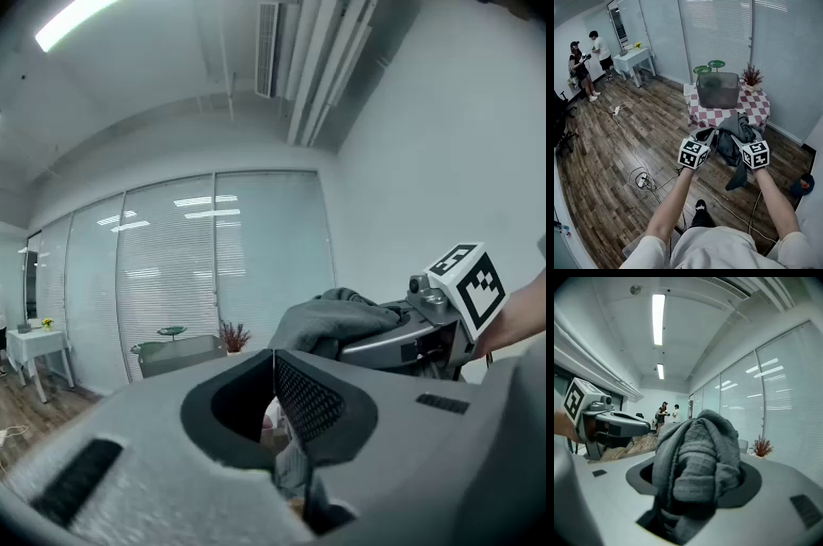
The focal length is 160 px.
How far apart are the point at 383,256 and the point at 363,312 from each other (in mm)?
1256

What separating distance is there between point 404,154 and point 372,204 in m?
0.487

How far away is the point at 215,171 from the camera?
1409mm

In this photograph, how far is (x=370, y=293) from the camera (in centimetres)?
127.9

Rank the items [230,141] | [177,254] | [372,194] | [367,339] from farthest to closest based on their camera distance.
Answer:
[230,141] → [177,254] → [372,194] → [367,339]

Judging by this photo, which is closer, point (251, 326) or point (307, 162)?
point (251, 326)

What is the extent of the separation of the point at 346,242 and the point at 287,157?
110.0cm

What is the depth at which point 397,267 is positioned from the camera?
0.993 metres

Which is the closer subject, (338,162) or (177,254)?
(177,254)

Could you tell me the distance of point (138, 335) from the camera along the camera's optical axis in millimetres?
1228

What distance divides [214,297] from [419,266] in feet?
5.067

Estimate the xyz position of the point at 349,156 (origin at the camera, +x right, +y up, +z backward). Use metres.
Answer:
(0.796, 1.220, -1.369)

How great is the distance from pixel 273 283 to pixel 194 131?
202.9cm

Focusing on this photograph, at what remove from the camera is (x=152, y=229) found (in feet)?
4.369

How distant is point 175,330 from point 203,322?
508mm

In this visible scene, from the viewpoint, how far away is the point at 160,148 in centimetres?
139.7

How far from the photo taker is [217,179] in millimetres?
1436

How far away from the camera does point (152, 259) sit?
130.8cm

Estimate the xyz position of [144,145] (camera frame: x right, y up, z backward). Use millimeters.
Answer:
(-1627, 1617, -1381)

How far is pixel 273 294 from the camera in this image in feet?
4.496

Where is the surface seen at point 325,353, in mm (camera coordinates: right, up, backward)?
(48, -73, -134)

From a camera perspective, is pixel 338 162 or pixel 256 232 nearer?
pixel 256 232

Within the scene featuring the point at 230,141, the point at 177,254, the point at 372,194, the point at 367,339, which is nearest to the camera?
the point at 367,339
